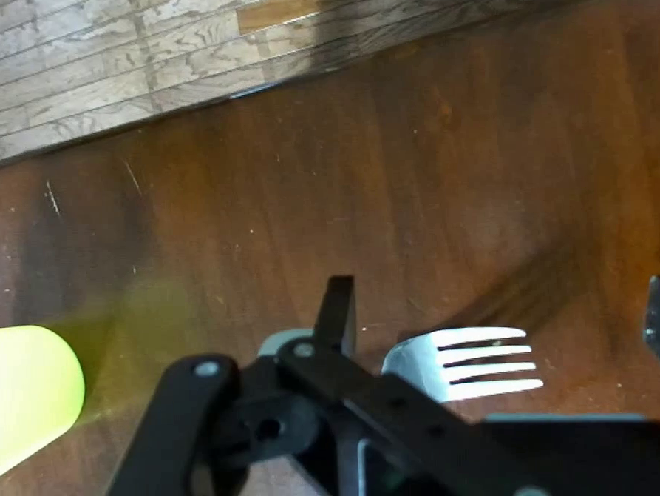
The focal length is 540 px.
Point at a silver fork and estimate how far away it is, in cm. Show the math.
Position in the image: (415, 360)
Endpoints: (455, 328), (465, 398)
Apparent span = sqrt((465 - 455)^2 + (398 - 328)^2) = 71 px
Physical span ≈ 2.7 cm
Distance from the camera = focal length * physical span / apparent span = 540 * 2.7 / 71 = 20.5 cm
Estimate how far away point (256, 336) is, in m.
0.236
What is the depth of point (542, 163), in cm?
19.3
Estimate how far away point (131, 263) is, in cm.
25.4
